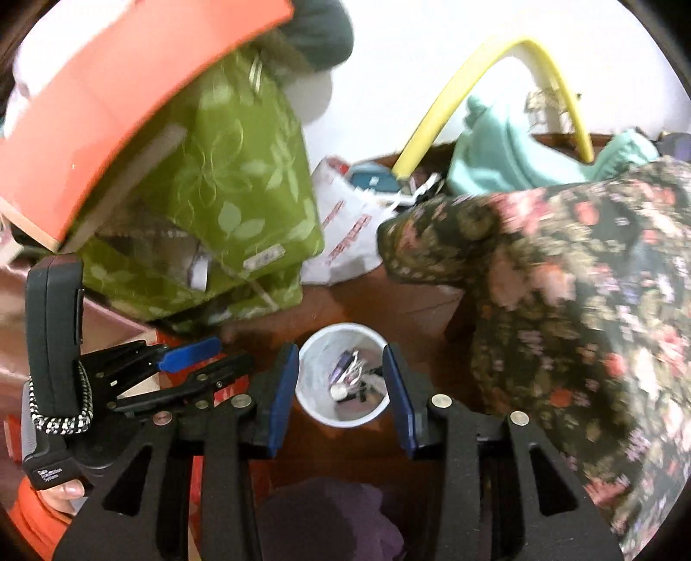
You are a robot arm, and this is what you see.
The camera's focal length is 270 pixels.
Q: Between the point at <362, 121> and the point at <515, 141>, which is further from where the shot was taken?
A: The point at <362, 121>
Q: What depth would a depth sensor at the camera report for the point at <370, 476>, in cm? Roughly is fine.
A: ~52 cm
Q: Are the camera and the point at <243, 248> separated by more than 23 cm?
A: Yes
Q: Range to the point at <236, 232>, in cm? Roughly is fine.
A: ~30 cm
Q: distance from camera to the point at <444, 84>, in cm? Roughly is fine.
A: ~54 cm
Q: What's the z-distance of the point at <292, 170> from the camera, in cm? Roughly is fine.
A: ~31 cm
